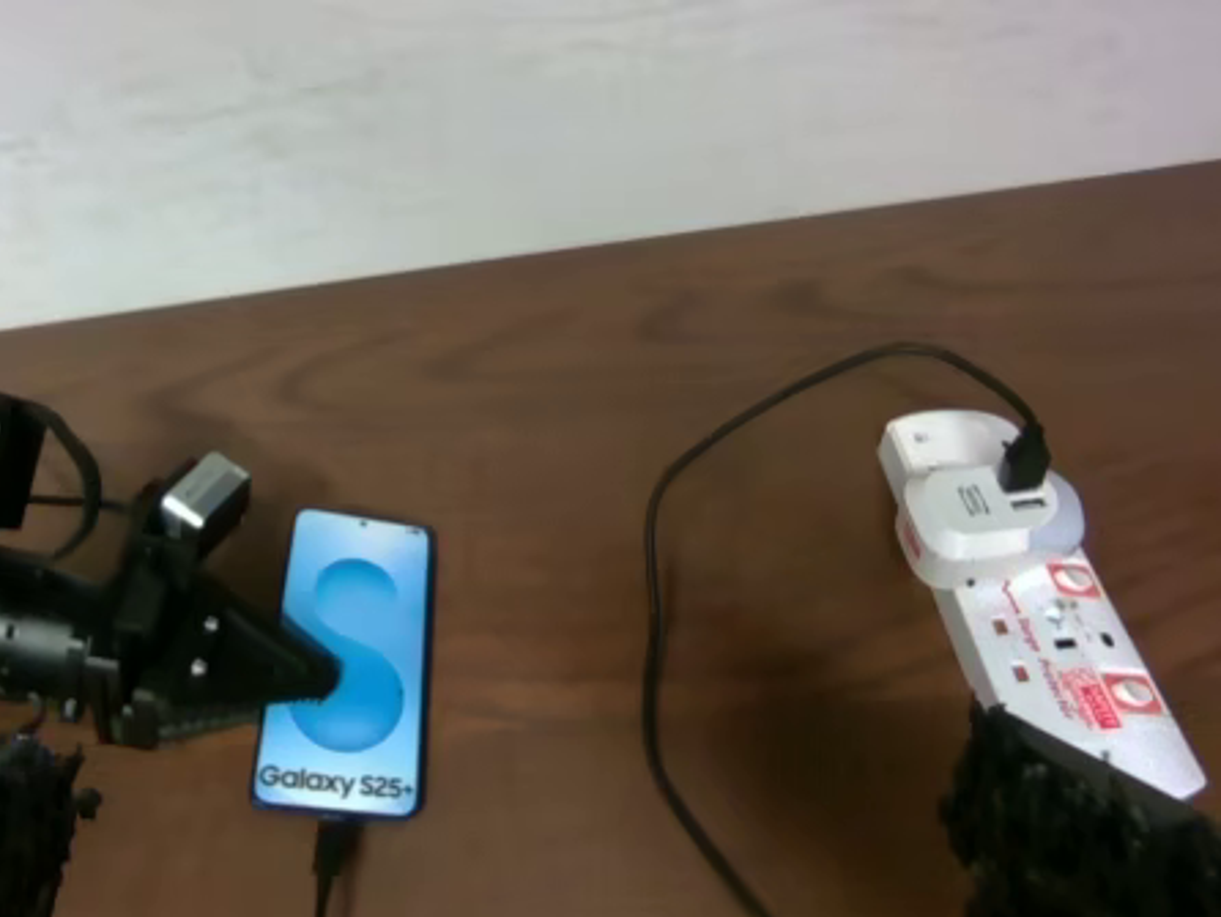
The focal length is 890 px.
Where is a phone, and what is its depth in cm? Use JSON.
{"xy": [343, 743], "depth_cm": 40.3}
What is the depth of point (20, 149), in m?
0.557
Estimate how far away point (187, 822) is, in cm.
41.8
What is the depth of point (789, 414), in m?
0.503
